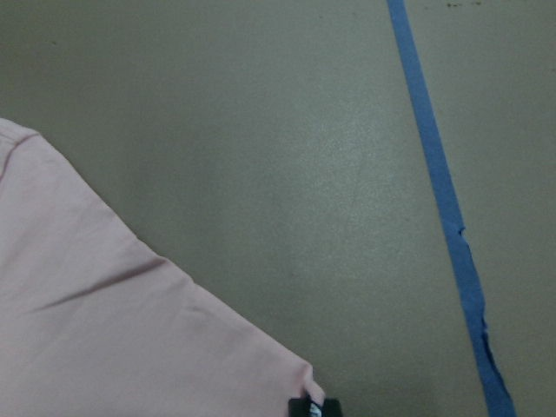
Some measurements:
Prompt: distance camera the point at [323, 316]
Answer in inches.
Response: 6.8 inches.

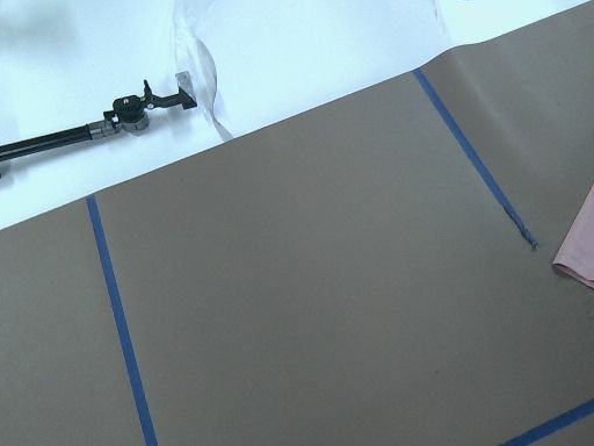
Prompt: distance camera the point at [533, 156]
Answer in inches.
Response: 22.6 inches.

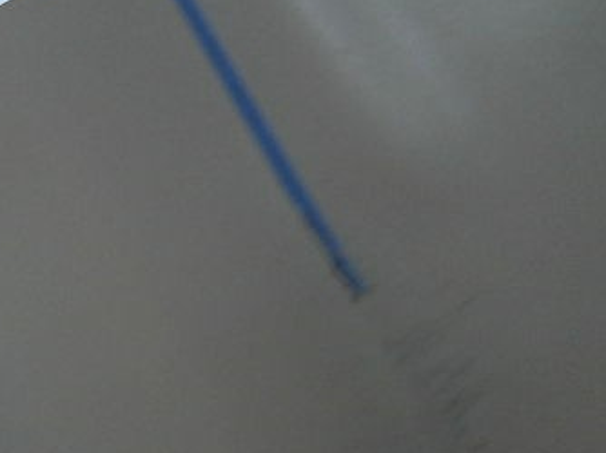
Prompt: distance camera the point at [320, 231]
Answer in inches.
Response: 17.2 inches.

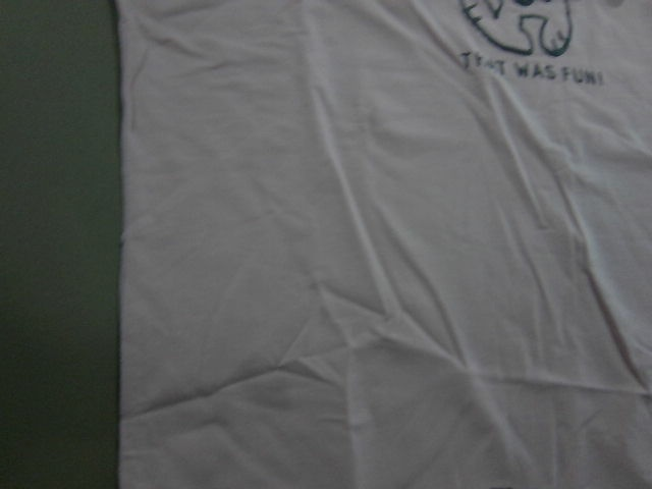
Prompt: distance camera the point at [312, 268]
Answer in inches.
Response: 9.6 inches.

